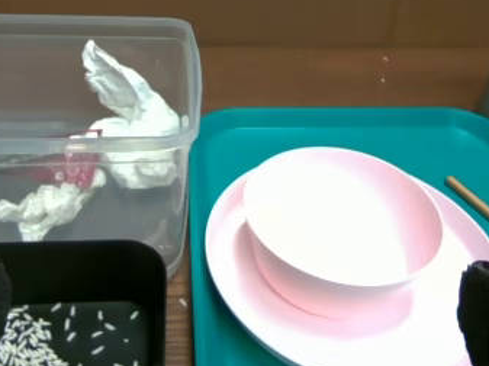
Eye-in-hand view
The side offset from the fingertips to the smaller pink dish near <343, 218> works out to 2.8 inches right.
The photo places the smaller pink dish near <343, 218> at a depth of 12.4 inches.
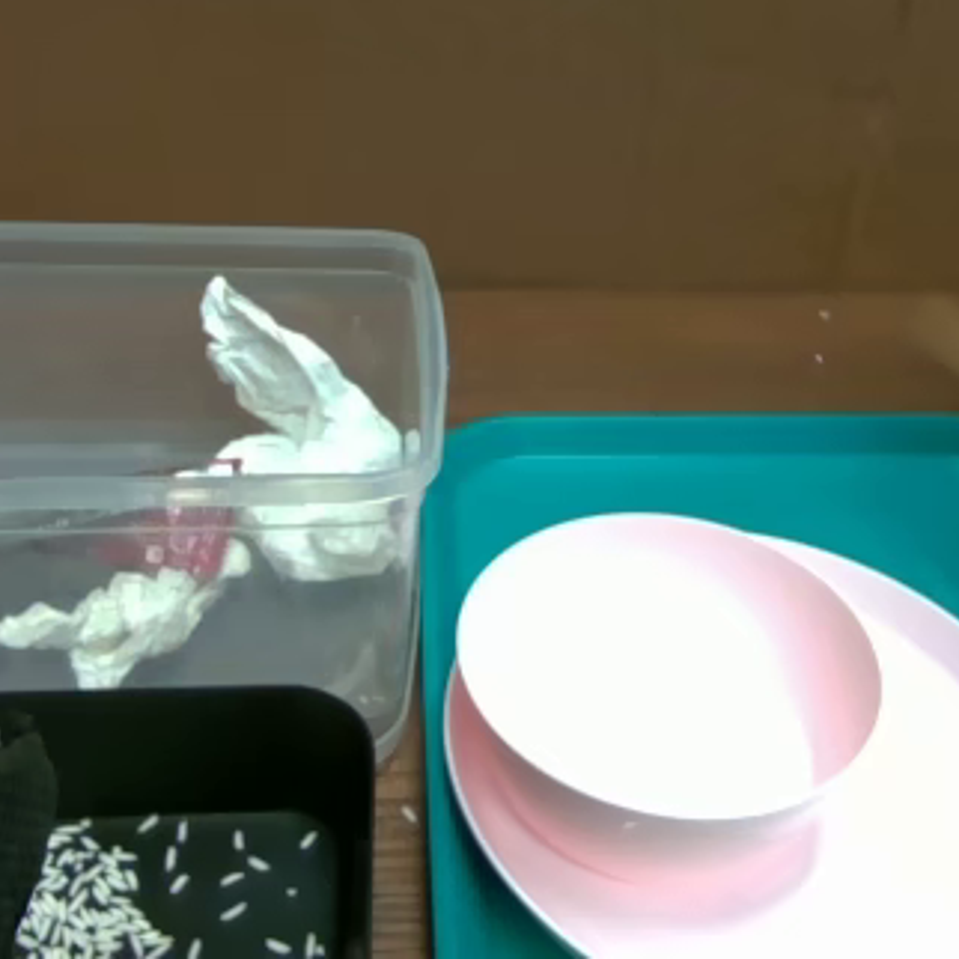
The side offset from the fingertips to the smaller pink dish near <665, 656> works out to 1.9 inches right.
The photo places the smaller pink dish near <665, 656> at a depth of 12.5 inches.
